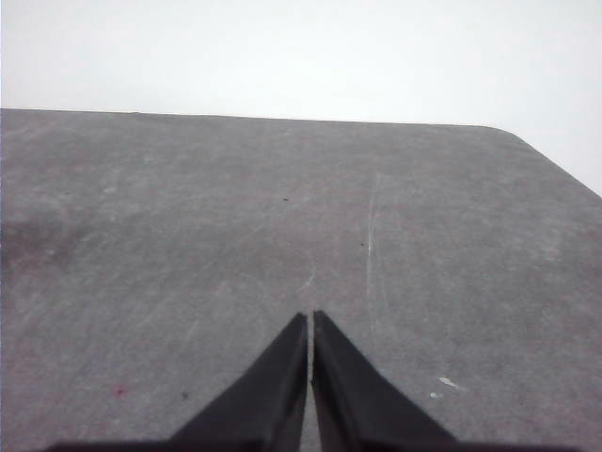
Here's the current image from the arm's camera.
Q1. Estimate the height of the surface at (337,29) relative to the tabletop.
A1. Its height is 5.5in.

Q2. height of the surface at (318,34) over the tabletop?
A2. Its height is 5.2in.

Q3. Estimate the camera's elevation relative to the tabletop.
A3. The camera is at 8.3in.

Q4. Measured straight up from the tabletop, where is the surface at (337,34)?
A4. Its height is 5.3in.

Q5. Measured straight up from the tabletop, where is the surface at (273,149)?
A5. It's 0.0in up.

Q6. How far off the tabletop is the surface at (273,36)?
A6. Its height is 4.9in.

